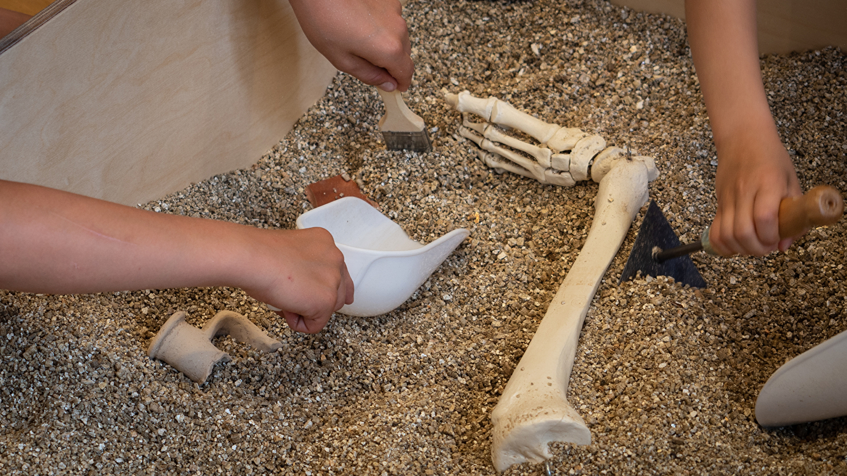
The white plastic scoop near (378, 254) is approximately 4.1 in in width.
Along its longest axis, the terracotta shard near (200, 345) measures 4.7 in.
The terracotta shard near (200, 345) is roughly 2.6 in across.
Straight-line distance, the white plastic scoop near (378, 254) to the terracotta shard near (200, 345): 7.1 in.
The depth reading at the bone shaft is 31.7 in.
